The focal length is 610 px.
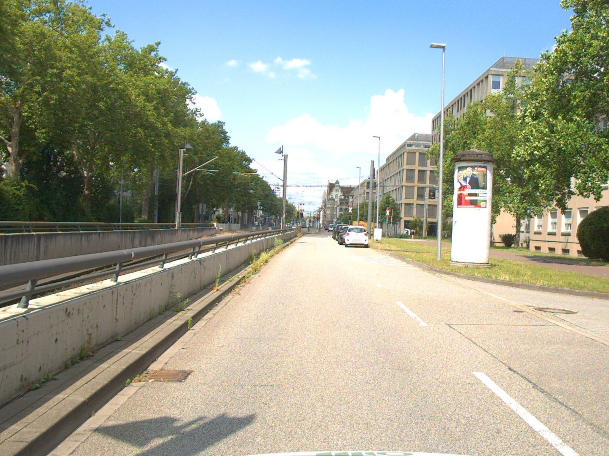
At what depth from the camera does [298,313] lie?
11162 millimetres

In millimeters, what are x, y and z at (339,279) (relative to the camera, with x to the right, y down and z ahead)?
(1027, 1462, 18099)

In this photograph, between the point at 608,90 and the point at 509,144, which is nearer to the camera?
the point at 608,90

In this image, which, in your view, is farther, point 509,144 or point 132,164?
point 132,164

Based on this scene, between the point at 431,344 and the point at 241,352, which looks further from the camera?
the point at 431,344

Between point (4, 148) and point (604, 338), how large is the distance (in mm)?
47185

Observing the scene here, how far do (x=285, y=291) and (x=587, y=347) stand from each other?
786 cm

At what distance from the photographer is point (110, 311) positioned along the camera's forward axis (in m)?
6.94

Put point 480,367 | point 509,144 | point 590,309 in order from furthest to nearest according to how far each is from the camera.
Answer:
1. point 509,144
2. point 590,309
3. point 480,367

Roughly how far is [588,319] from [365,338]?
19.0ft

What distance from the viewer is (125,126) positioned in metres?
54.6

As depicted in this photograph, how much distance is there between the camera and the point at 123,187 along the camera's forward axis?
75.8 m

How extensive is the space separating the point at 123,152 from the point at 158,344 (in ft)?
180

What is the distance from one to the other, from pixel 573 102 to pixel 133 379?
31.5 metres

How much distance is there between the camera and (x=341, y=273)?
68.3ft

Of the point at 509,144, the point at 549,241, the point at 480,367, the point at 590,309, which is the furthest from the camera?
the point at 549,241

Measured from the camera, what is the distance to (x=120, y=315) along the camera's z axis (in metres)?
7.33

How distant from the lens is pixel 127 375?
597 cm

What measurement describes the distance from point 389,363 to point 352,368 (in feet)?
1.75

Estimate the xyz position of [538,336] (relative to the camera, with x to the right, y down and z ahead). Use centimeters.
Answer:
(349, 155, 903)

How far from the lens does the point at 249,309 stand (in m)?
11.6

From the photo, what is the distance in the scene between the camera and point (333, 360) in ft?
24.1

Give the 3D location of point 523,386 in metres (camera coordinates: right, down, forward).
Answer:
(2.25, 1.56, 6.24)
